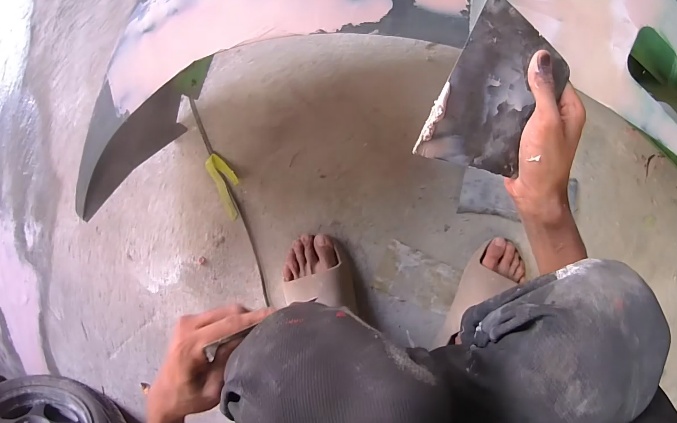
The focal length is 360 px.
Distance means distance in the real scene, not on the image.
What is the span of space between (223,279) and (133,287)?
0.780 ft

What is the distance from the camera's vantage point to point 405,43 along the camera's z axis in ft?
1.802

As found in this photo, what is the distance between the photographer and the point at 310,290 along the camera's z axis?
56.1cm

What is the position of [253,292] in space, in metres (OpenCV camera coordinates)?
(-0.161, 0.150, 0.641)

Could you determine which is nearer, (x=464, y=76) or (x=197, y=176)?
(x=464, y=76)

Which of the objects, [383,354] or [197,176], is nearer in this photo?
[383,354]

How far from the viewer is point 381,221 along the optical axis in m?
0.602

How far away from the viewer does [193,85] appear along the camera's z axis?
0.568 meters

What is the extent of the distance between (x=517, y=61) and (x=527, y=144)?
0.222 ft

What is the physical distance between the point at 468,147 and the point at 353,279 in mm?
405

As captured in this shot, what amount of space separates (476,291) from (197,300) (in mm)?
527

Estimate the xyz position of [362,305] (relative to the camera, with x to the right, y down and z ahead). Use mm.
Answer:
(42, 169, 626)

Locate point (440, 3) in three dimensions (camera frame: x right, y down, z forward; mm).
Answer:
(88, -190, 273)

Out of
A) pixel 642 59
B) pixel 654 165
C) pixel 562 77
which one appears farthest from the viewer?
pixel 654 165

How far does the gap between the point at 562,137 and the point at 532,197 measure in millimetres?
57

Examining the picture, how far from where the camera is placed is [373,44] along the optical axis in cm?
55.1

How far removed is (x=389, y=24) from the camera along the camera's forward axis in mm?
290

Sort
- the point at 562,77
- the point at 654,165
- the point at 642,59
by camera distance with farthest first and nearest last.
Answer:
the point at 654,165
the point at 642,59
the point at 562,77

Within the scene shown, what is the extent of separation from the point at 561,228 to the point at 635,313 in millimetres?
129

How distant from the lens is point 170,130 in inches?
22.91

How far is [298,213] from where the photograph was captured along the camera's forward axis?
61.5 centimetres

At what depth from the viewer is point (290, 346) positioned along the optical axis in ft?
0.548

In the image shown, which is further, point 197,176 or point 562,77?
point 197,176
